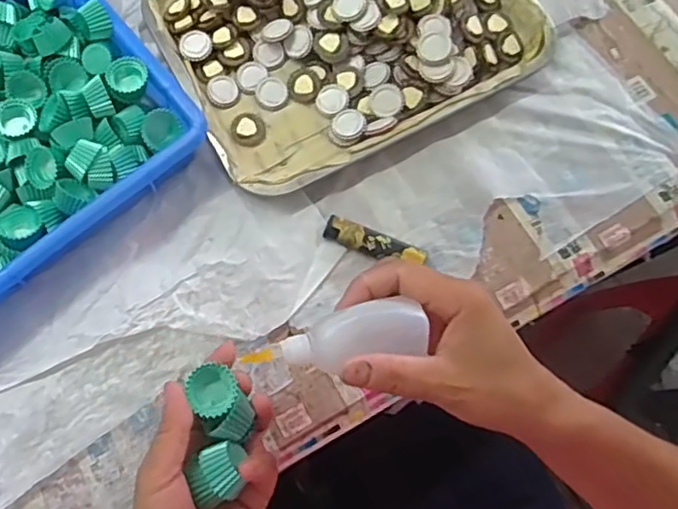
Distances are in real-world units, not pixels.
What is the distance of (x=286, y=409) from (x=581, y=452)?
0.633 ft

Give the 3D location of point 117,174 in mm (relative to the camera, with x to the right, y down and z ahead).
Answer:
(-166, -60, 454)

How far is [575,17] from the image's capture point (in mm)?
580

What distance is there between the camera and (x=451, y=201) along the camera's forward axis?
52.8cm

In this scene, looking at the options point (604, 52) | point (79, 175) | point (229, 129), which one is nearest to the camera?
point (79, 175)

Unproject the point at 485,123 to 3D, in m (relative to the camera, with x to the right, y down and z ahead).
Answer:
(0.119, -0.110, 0.553)

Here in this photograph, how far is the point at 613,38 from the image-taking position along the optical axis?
1.904 ft

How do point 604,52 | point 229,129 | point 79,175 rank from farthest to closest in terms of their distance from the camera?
point 604,52 → point 229,129 → point 79,175

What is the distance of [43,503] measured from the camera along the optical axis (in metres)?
0.440

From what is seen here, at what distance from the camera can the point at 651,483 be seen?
0.403 meters

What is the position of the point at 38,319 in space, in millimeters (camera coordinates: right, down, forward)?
(-231, 51, 463)

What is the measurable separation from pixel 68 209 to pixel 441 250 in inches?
11.38

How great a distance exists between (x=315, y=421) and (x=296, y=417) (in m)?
0.014

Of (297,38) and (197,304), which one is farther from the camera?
(297,38)

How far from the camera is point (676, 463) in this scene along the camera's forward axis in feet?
1.350

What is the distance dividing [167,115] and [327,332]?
23.2 centimetres

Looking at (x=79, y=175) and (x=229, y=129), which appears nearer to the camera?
(x=79, y=175)

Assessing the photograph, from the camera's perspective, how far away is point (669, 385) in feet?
2.531

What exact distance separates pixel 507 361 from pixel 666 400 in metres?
0.473

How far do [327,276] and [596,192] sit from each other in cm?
22.2

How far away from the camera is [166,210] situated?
1.649 ft

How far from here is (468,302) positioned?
0.362 metres

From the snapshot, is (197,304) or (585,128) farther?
(585,128)
